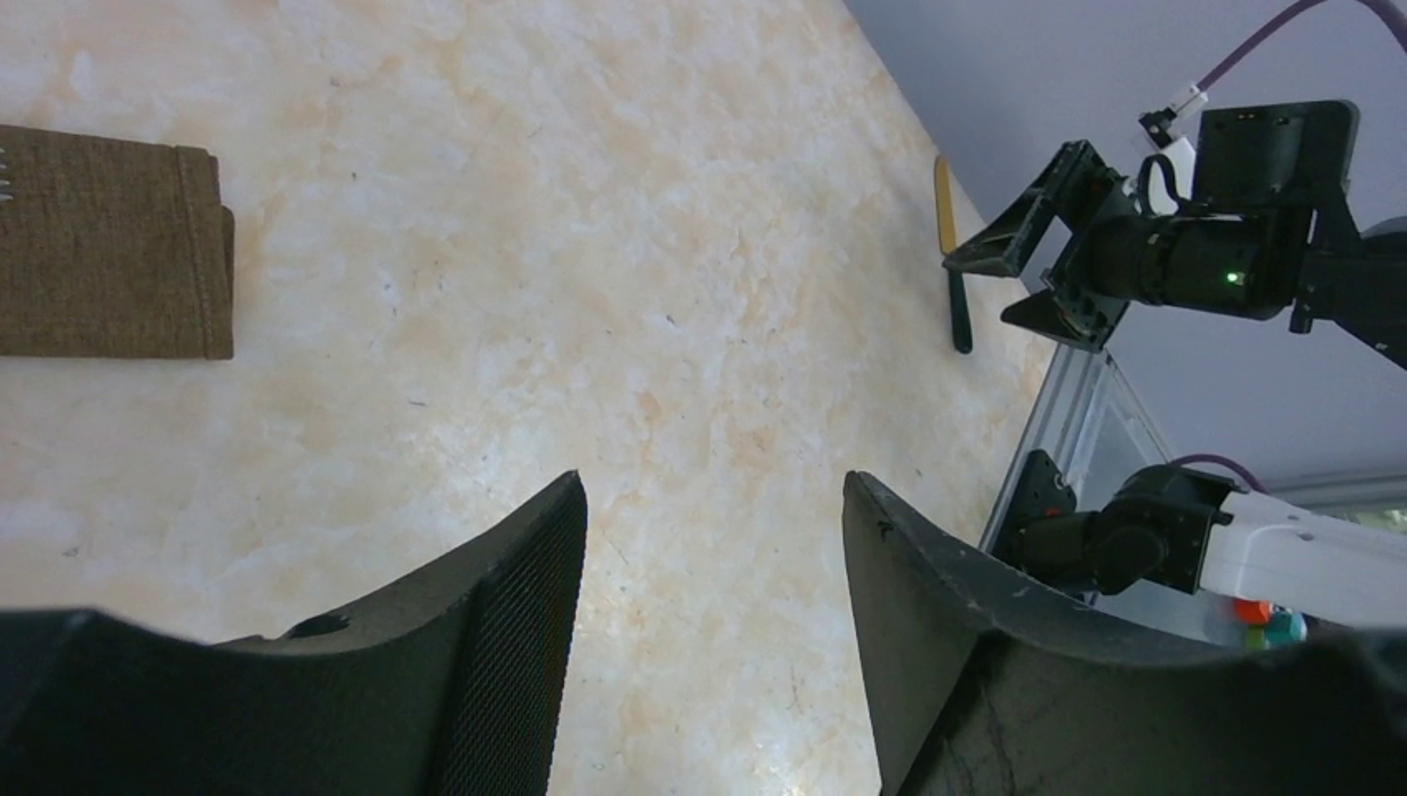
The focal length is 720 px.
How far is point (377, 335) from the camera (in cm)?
32.4
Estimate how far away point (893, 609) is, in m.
0.11
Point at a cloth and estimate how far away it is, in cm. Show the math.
Pixel: (115, 219)
Endpoints: (116, 141), (116, 357)
Span in the image = 357 − 141 = 216 px
True span ≈ 7.9 cm
Depth = focal length × true span ÷ span in the image = 720 × 7.9 ÷ 216 = 26.3 cm
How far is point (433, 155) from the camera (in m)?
0.36
